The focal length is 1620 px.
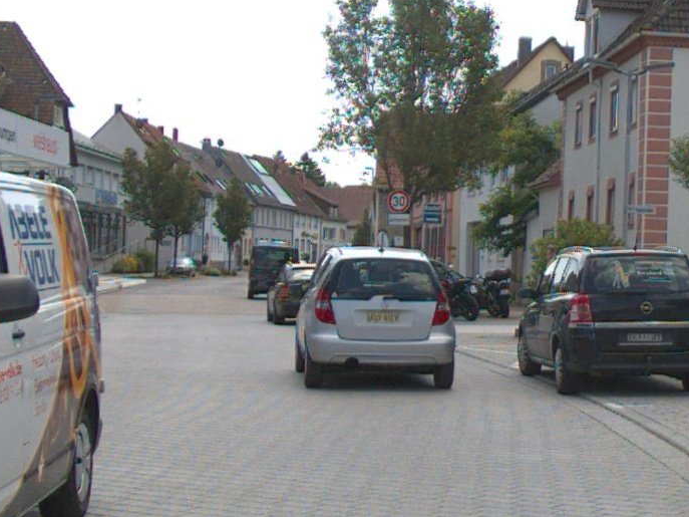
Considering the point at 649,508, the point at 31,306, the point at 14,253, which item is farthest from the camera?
the point at 649,508

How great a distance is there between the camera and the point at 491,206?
61.0m

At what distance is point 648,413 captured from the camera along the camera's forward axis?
51.2 ft

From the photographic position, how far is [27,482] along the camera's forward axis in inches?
315

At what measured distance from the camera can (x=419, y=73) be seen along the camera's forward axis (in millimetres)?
44664

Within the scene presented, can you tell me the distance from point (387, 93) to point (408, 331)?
24885 mm

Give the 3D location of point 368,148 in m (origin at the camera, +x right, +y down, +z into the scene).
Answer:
(0.67, -2.89, 44.69)

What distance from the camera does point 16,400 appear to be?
7680mm

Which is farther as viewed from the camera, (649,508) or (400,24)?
(400,24)

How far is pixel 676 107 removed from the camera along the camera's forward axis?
136 ft

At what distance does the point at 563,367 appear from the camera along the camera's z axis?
1816cm

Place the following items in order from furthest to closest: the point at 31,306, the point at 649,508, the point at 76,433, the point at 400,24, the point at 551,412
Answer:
the point at 400,24 > the point at 551,412 > the point at 649,508 > the point at 76,433 > the point at 31,306

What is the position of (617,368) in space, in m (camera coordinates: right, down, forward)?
(3.00, 1.16, 17.68)

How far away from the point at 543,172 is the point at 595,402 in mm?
45675

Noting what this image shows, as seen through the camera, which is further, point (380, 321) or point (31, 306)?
point (380, 321)

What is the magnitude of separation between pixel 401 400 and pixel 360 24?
28.4 metres

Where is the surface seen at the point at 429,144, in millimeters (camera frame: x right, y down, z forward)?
(2275, -2926, 43327)

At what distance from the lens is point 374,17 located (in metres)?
45.4

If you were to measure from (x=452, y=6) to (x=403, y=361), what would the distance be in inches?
1119

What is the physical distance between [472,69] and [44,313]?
37276 millimetres

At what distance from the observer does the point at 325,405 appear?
55.4 ft

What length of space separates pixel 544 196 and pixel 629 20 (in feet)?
31.5

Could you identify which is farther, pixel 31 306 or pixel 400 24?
pixel 400 24
